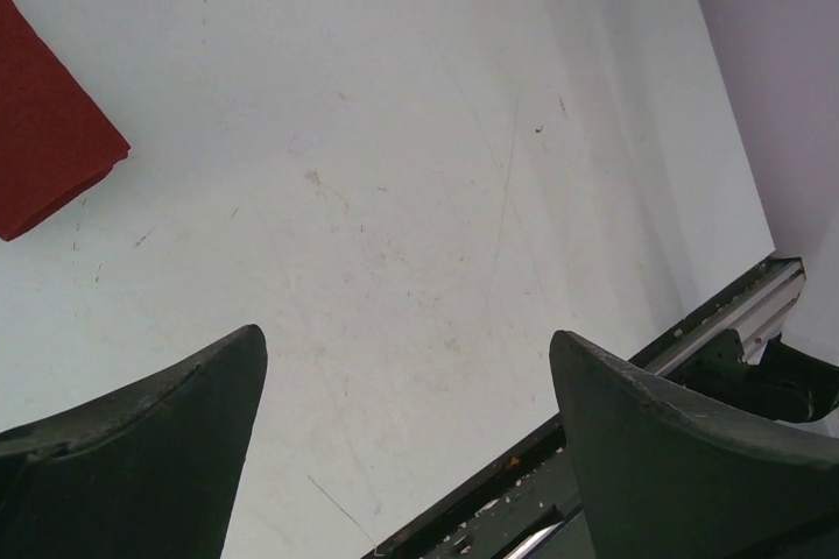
Q: Sideways adjustment for the dark red napkin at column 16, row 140? (Unit: m) Positive means right.
A: -0.210
Q: How far ahead of the fingertips is the dark red napkin, measured along the gripper's pointing direction? (Unit: m)
A: 0.149
